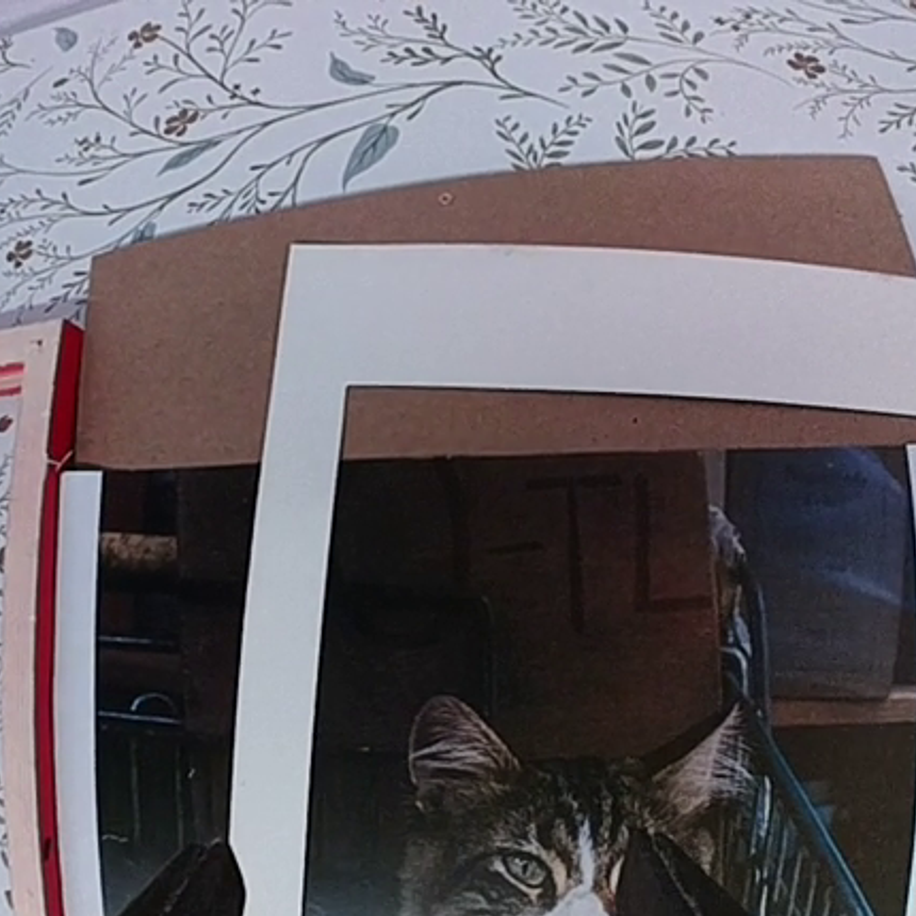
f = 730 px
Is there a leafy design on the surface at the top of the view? Yes, the pale surface there is covered with leafy branches.
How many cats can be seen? One, in a printed picture.
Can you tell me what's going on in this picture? A white mat frame lies over a photo print of a tabby cat and a brown board, on a surface with a leafy floral pattern, with dark gripper tips at the bottom edge.
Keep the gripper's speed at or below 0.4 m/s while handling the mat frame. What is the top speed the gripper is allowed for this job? The gripper may move at up to 0.4 m/s.
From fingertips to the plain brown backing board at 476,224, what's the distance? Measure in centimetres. Approximately 20 centimetres.
